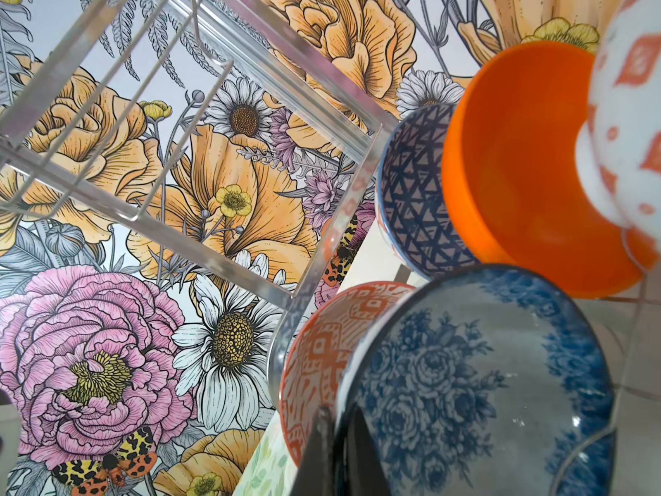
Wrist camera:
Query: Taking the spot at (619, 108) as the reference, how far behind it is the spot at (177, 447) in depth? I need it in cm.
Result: Subtracting the depth of the spot at (619, 108) from that of the spot at (177, 447) gives 46.2 centimetres.
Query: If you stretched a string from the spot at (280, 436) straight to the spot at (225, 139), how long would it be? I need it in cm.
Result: The spot at (280, 436) and the spot at (225, 139) are 50.1 centimetres apart.
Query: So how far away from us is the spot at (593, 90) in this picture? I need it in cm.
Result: The depth of the spot at (593, 90) is 8.3 centimetres.
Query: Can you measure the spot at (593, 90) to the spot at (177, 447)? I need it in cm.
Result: The 3D distance between the spot at (593, 90) and the spot at (177, 447) comes to 71.6 centimetres.
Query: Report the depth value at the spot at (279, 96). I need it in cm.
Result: Measured from the camera, the spot at (279, 96) is 55.3 centimetres away.
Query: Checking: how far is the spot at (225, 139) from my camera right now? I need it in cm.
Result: The distance between the lens and the spot at (225, 139) is 53.4 centimetres.
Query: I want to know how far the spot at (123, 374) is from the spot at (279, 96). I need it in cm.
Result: distance from the spot at (123, 374) to the spot at (279, 96) is roughly 56.0 centimetres
